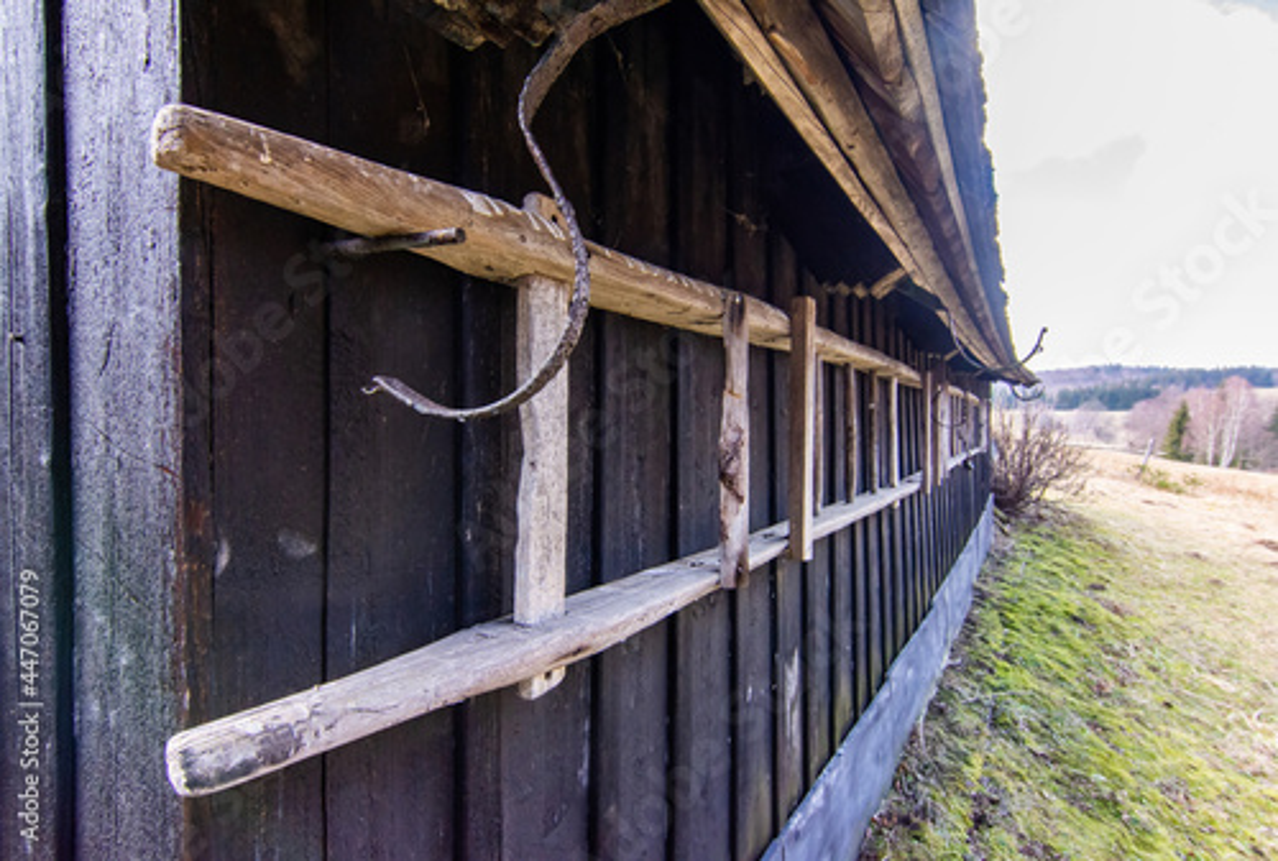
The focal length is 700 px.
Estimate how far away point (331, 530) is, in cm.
130.3
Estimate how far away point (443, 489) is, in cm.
148.1
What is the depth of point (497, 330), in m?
1.579
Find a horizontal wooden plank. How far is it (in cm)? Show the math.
Location: (474, 213)
Opposite edges: (152, 129), (918, 381)
Apparent size = √((918 - 152)² + (381 - 129)²) = 806 px
Actual size ≈ 140.0 cm
Distance from the camera = focal length · actual size / apparent size = 700 · 140.0 / 806 = 121.6 cm
